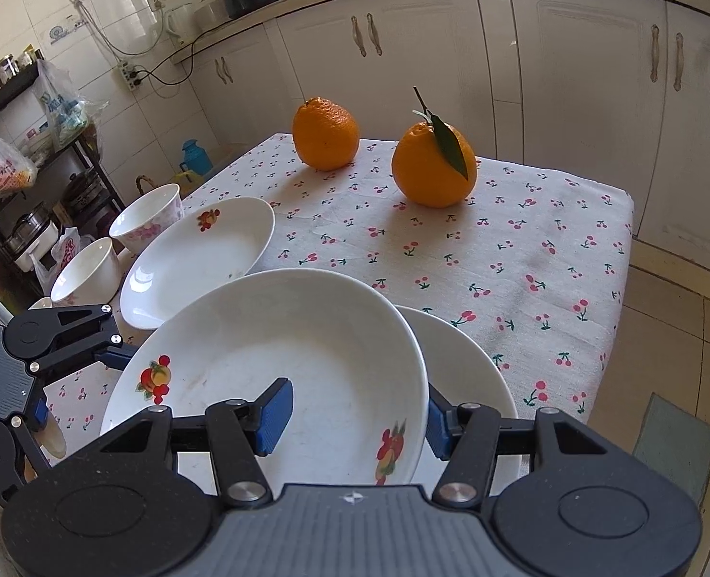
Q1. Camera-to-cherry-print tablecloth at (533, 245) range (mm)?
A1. 266 mm.

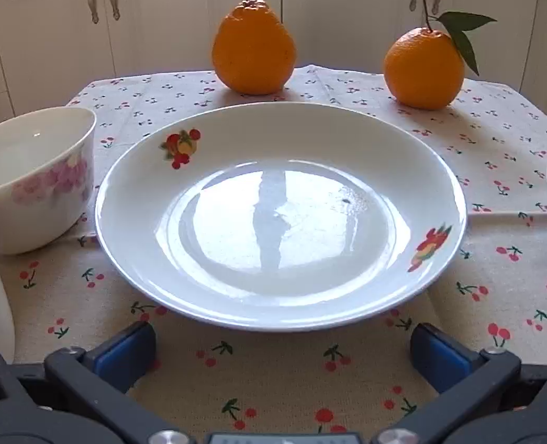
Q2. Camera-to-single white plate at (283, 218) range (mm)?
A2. 210 mm.

